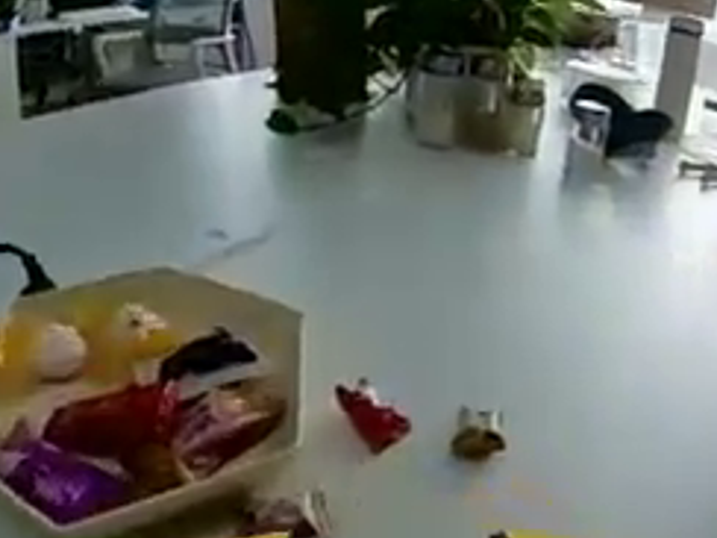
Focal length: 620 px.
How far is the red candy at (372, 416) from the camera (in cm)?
33.3
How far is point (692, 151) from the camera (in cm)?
91.9
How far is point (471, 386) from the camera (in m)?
0.36
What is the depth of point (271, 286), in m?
0.45
